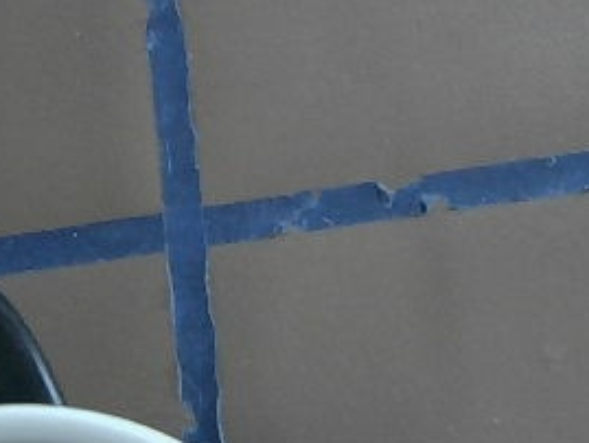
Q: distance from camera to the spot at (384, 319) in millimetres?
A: 240
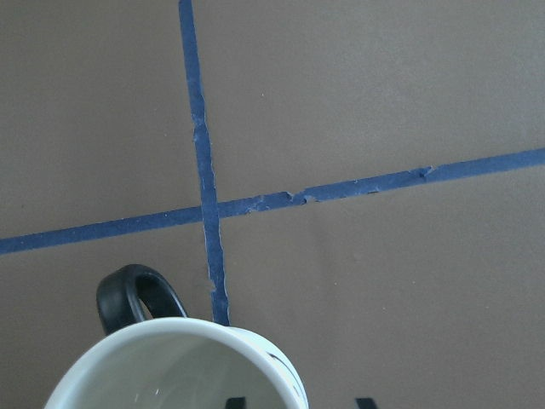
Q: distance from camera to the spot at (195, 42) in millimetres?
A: 276
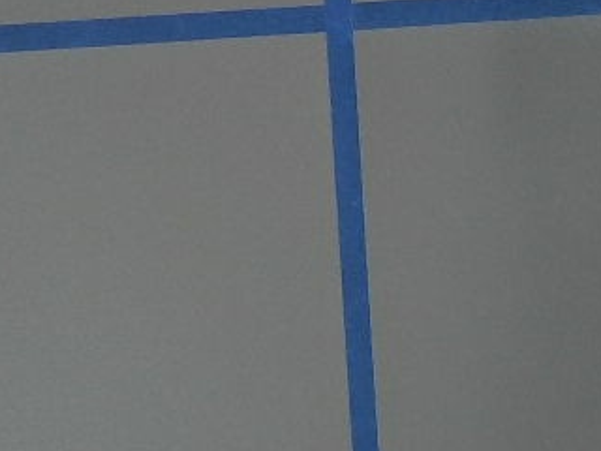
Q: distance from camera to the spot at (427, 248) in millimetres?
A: 326
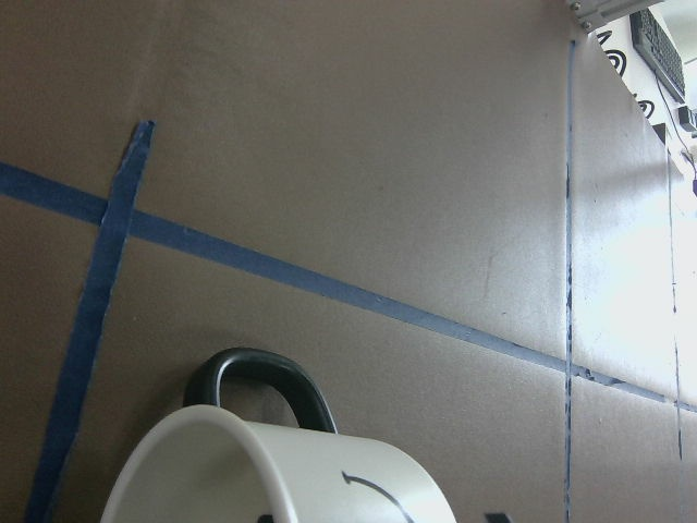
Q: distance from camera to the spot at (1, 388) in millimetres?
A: 150
